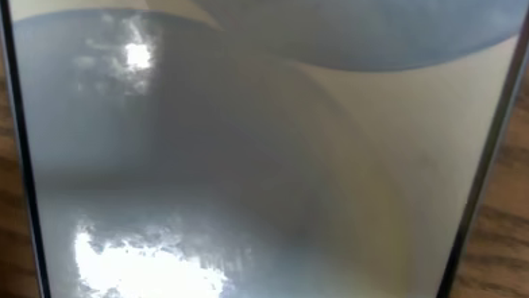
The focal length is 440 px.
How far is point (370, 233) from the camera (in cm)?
8.4
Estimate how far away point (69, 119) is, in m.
0.075
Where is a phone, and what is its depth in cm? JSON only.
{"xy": [263, 88], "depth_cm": 7.3}
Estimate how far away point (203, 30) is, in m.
0.069
